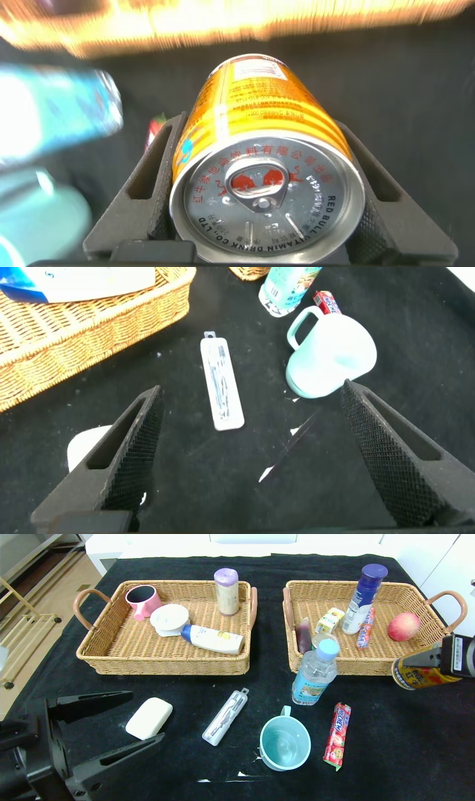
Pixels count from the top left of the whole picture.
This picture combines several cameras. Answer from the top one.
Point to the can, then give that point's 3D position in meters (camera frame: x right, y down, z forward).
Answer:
[259, 148], at (0.007, 0.004, 0.077)

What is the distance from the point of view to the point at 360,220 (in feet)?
0.280

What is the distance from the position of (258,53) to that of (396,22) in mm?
128

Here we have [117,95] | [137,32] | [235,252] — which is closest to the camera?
[235,252]

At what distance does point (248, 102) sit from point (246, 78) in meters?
0.023

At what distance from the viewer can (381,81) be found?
0.752ft

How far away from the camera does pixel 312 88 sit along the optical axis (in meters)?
0.238

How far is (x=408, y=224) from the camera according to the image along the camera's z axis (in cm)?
7.4

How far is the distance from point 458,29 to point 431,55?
2.9 centimetres

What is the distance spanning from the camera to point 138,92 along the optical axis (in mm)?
260

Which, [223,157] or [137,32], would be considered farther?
[137,32]

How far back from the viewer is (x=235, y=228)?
91mm

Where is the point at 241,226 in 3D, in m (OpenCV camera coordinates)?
(0.002, 0.034, 0.091)

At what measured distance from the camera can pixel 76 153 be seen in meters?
0.282

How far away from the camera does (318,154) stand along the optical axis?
7.7cm

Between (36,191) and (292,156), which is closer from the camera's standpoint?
(292,156)

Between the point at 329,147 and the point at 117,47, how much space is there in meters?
0.222

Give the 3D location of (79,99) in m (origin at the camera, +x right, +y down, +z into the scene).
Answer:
(-0.131, -0.031, 0.200)
